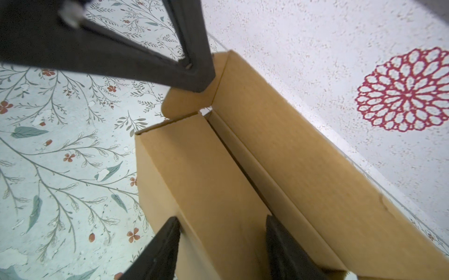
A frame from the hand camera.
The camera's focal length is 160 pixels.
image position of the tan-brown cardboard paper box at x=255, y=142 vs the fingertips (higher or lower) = higher
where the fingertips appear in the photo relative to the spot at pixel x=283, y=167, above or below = below
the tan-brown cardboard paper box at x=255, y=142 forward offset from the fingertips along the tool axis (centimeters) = 4.1
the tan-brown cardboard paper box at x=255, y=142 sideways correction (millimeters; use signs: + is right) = 23
